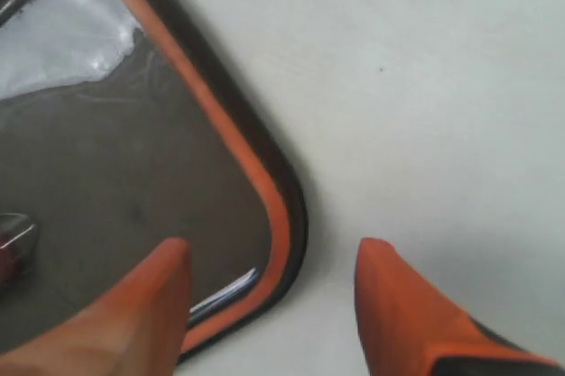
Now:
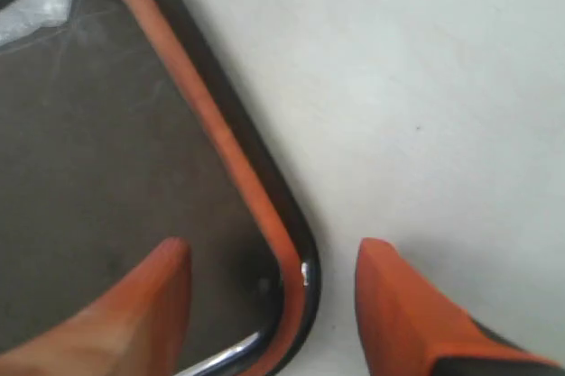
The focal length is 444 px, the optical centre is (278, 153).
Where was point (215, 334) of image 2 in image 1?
[220, 273]
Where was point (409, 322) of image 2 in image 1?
on the gripper
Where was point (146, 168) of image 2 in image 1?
[145, 129]
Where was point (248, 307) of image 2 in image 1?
[246, 248]
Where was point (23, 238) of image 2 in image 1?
[55, 198]
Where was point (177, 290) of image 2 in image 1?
on the gripper
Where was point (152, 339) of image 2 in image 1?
on the gripper
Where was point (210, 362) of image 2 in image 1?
[218, 298]
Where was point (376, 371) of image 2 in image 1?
on the gripper
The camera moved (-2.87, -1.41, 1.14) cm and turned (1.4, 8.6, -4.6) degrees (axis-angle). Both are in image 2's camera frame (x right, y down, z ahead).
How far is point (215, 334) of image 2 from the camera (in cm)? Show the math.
Same point in image 1: (220, 273)
Lens distortion: small
With the camera's turn undone = (220, 273) rotated by (-1.4, -8.6, 4.6) degrees = (139, 281)
Parallax in x = 139 - 215 = -76 px
Pixels from centre = 139 - 278 = -139 px
Depth = (focal length * move right - pixels from centre * move ahead) / parallax = (444 * (-2.87) - (-139) * 1.14) / (-76) = (-1274.28 - (-158.46)) / (-76) = -1115.82 / (-76) = 14.7 cm
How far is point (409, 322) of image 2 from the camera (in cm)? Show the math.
Same point in image 1: it moves with the camera, so can't triangulate
Depth by eye ~ 8.1 cm
